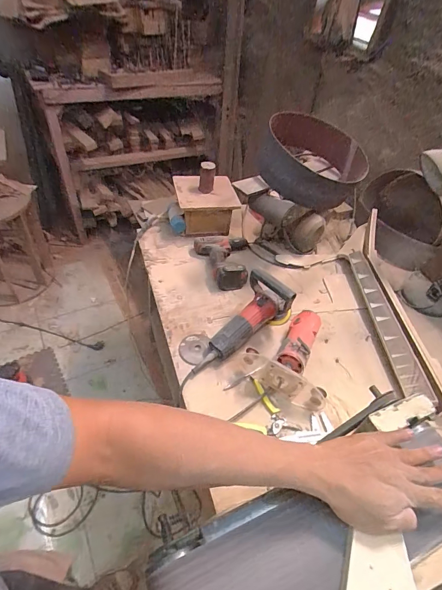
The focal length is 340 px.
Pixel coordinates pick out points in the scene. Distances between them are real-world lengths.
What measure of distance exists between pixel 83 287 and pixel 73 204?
1.865 ft

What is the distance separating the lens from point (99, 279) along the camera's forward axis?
6.119ft

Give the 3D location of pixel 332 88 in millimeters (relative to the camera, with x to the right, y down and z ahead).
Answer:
(443, -818, 1332)

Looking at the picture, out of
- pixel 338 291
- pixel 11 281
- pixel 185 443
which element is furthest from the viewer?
pixel 11 281

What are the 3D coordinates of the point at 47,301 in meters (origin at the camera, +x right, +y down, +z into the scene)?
(-0.917, 0.033, 1.775)

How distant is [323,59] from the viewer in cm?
126.3

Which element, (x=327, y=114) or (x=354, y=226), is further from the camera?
(x=327, y=114)

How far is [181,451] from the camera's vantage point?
0.306 metres

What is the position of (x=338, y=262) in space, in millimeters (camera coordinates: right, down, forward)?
(393, -109, 1126)

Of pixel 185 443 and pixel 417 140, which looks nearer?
pixel 185 443

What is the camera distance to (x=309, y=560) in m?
0.346

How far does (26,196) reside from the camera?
1.578m

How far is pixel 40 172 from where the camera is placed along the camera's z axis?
1.983 m

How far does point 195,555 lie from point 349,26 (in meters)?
1.532

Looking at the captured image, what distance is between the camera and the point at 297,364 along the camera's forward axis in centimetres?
76.5

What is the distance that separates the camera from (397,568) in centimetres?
33.7

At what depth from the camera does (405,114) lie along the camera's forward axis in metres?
1.171

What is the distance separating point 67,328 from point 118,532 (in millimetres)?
930

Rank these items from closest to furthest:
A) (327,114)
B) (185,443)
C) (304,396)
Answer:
(185,443)
(304,396)
(327,114)

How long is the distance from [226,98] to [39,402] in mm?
1869

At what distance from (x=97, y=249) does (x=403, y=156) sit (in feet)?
5.434

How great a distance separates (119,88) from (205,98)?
44.6 centimetres
